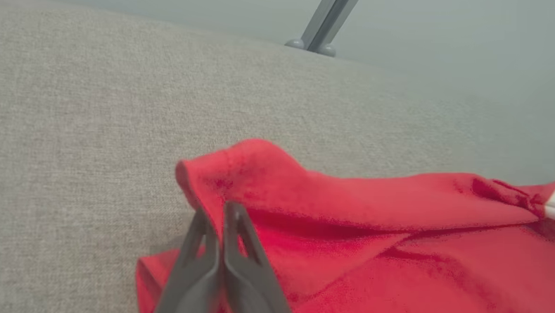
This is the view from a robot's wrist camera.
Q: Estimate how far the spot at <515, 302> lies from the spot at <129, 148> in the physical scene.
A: Roughly 21.9 centimetres.
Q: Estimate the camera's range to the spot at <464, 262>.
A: Looks like 19.7 centimetres.
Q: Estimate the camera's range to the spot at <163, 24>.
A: Maybe 26.8 centimetres.
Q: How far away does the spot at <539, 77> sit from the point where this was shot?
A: Roughly 98.1 centimetres.
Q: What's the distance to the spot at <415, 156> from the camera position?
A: Around 27.0 centimetres.
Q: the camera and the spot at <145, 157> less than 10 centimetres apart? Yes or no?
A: no
